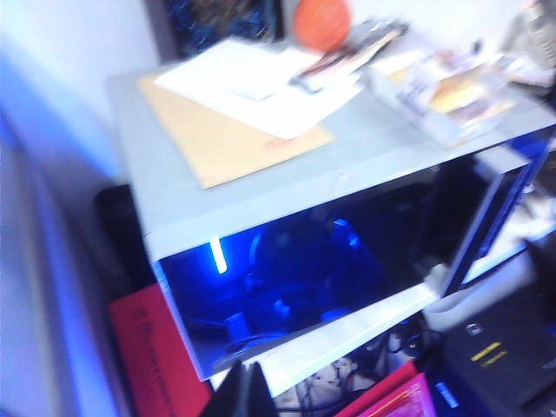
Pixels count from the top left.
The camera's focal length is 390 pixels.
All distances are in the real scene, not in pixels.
distance from point 476,150 to point 26,342:
0.500 meters.
greater camera distance (point 76,191, point 26,342):
Point 76,191.
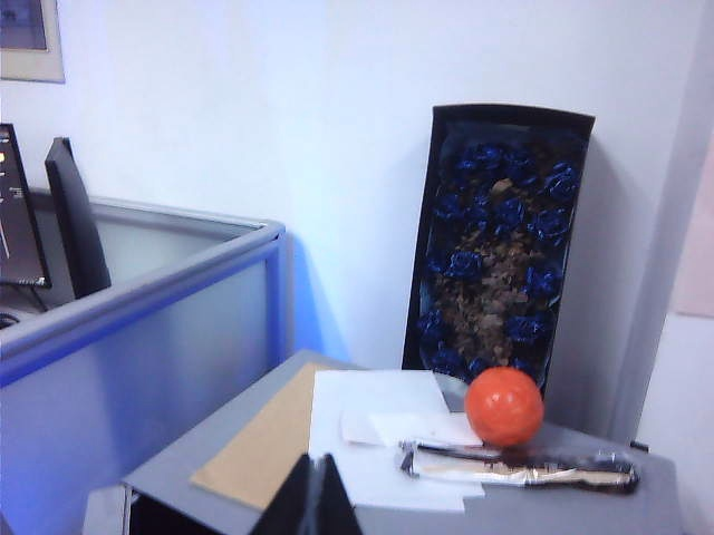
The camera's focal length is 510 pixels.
distance from point 569,173 to point 17,21:
1.157 meters.
greater camera distance (point 17,21, point 339,79):
Point 17,21.
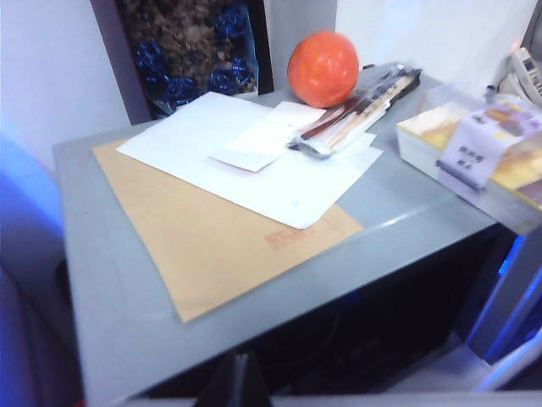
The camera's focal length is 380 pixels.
distance from point 318,276 to point 455,64:
0.771 meters.
greater camera distance (point 213,223, point 455,64):
Point 455,64.
